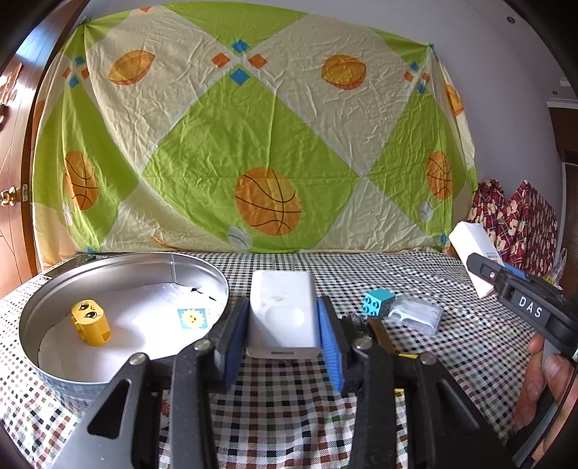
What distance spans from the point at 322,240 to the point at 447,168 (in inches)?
19.74

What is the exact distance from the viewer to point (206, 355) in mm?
71

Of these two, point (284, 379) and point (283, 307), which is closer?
point (283, 307)

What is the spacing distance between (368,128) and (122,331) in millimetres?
650

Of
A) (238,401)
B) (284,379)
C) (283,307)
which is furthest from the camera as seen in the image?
(284,379)

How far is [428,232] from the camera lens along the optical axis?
0.590 meters

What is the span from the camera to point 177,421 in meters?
0.040

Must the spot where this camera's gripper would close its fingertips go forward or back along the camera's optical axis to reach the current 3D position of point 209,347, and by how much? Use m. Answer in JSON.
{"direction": "back", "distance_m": 0.056}

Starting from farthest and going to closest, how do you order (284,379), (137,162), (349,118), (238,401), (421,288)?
(349,118)
(137,162)
(421,288)
(284,379)
(238,401)

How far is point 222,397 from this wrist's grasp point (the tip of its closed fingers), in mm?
111

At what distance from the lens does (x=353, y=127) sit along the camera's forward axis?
476 millimetres

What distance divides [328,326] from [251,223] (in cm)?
43.5

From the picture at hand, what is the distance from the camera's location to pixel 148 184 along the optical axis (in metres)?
0.440

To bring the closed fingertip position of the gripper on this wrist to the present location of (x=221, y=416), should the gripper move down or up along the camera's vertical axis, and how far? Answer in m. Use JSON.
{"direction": "down", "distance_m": 0.102}

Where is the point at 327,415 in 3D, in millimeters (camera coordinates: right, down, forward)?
(37, 139, 140)

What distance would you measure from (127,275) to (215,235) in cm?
25.2

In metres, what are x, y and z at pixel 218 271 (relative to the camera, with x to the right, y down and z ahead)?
(-0.075, 0.029, 0.252)

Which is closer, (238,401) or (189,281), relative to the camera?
(238,401)

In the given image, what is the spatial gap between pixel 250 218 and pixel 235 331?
1.405ft

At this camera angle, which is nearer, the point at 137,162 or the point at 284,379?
the point at 284,379

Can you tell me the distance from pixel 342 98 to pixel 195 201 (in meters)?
0.442

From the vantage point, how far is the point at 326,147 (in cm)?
48.0

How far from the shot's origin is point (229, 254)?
526 mm

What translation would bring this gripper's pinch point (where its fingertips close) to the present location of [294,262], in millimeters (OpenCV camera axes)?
(27, 0, 370)

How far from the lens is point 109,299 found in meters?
0.257

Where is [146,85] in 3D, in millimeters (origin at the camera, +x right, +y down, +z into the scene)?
(-329, -389, 347)

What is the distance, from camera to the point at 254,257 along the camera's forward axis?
0.515 metres
